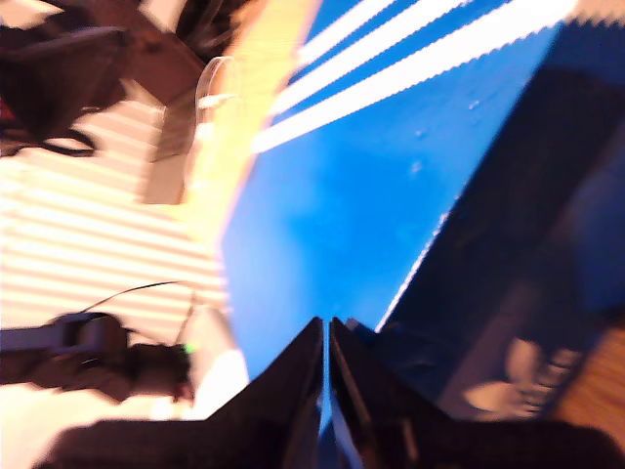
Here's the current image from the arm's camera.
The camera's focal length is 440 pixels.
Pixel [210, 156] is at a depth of 0.725 metres.
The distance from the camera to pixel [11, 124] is 0.255 metres.
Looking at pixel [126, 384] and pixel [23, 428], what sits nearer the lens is pixel [126, 384].
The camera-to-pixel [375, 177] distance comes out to 0.161 metres.
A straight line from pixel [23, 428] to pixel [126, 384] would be 0.647 metres long.
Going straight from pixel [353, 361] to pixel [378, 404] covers 0.018 metres.
